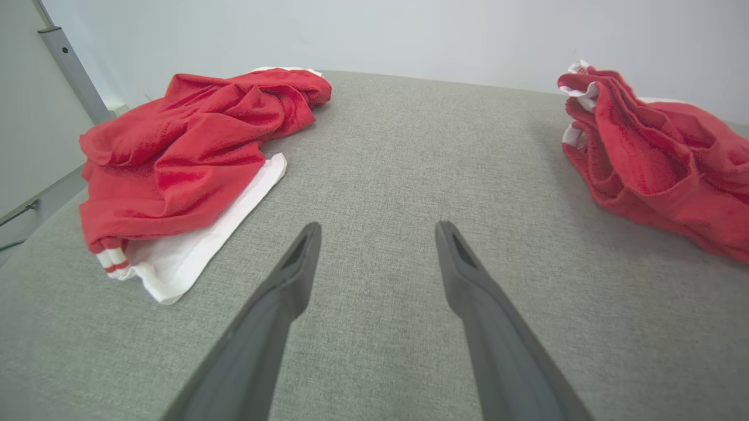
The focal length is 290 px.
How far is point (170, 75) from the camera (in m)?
0.682
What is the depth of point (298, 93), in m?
0.267
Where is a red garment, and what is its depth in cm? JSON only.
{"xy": [175, 161], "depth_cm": 19.9}
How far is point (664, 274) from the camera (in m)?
0.177
